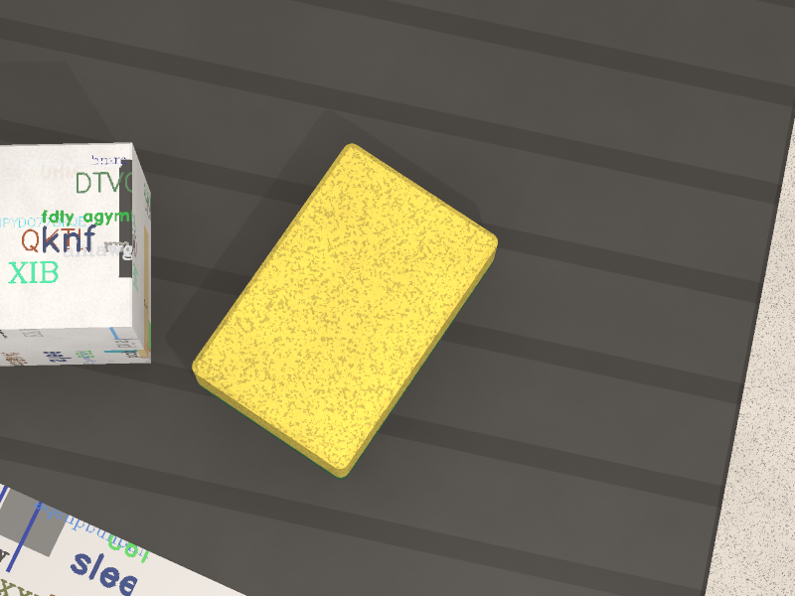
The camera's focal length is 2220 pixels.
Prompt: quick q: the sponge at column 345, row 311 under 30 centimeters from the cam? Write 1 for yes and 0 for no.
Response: 0

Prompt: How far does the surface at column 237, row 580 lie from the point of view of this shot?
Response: approximately 83 centimeters

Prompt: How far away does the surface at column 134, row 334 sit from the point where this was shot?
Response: approximately 79 centimeters

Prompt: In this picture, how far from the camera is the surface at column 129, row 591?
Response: approximately 83 centimeters

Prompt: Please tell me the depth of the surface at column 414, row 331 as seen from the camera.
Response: approximately 82 centimeters

